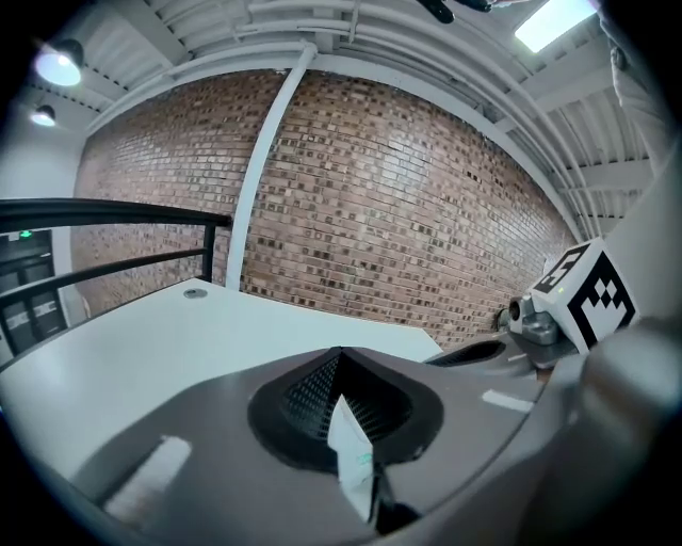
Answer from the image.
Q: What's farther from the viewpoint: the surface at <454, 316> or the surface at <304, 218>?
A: the surface at <454, 316>
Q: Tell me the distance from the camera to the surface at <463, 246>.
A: 113.9 cm
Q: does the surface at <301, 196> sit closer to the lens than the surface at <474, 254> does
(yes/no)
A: yes
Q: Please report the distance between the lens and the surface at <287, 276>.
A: 110.7 cm
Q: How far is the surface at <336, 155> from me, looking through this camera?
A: 96.4 cm
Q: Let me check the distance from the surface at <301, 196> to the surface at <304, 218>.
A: 14.8 cm
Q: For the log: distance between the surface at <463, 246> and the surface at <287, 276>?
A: 141.3 cm
